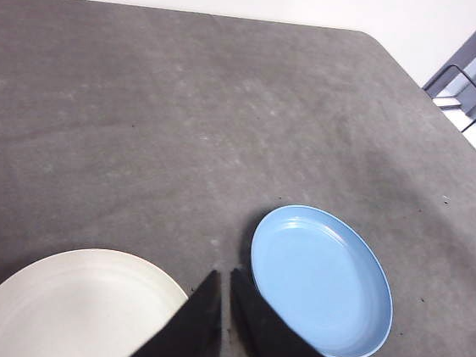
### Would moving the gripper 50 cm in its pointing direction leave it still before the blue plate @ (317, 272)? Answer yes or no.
No

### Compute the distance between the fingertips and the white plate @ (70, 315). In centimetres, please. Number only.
28.7

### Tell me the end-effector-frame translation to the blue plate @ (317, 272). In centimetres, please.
right by 11.4, down by 20.1, forward by 31.7

